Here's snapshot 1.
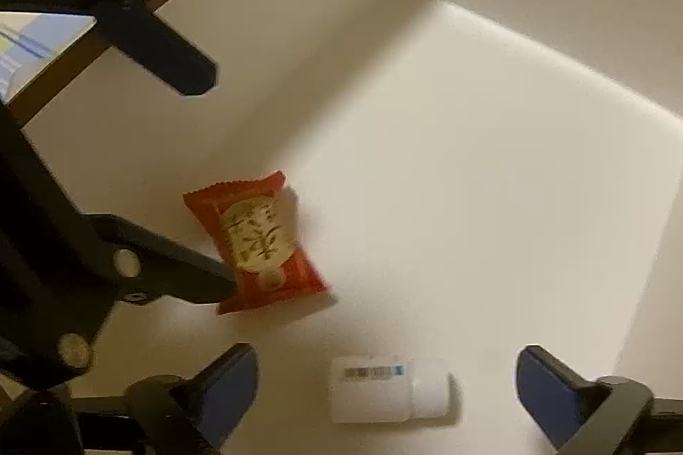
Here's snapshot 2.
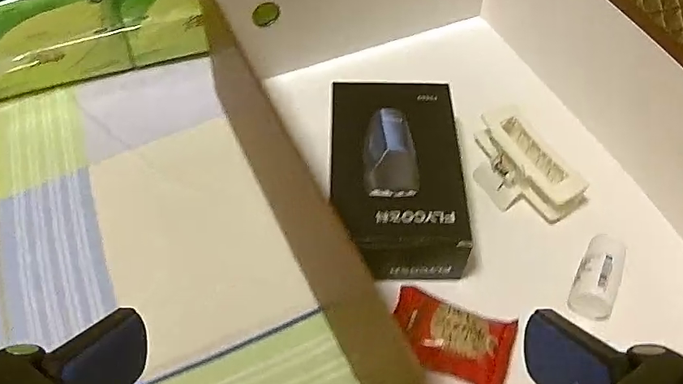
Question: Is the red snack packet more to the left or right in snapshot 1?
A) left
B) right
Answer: A)

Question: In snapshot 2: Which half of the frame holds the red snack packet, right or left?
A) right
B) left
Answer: A)

